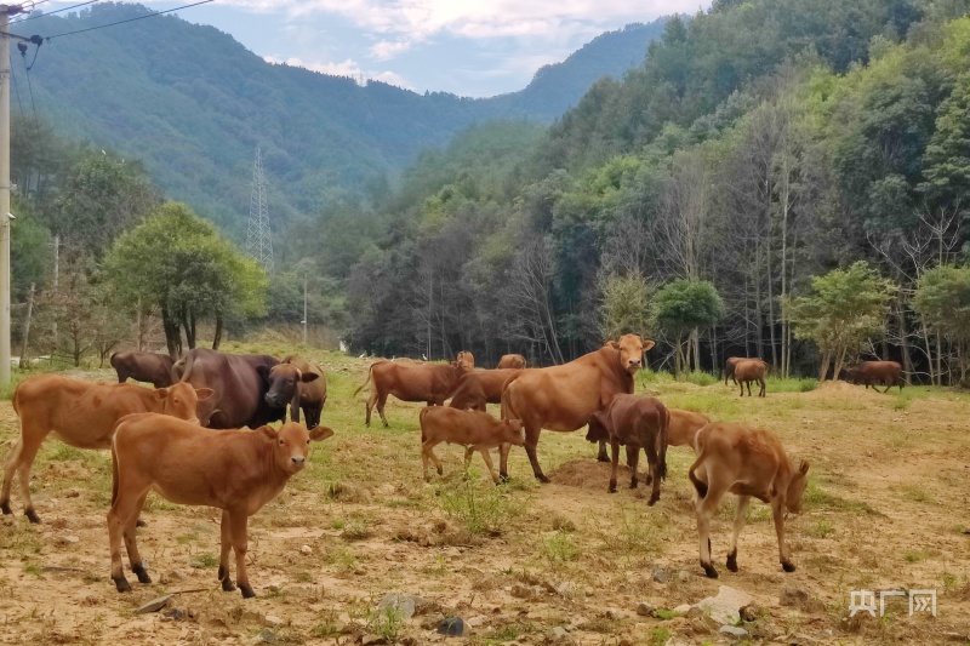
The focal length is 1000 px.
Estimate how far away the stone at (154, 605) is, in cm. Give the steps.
Edge pixels: (137, 613), (173, 595)
Physical size ≈ 26.8 cm
Apparent size = √((173 - 137)² + (613 - 595)²) = 40 px
Depth = focal length · physical size / apparent size = 1000 · 26.8 / 40 = 670.0 cm
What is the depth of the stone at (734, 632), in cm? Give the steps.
Edge pixels: (718, 629), (749, 634)
Physical size ≈ 20.2 cm
Apparent size = √((749 - 718)² + (634 - 629)²) = 31 px
Depth = focal length · physical size / apparent size = 1000 · 20.2 / 31 = 651.6 cm
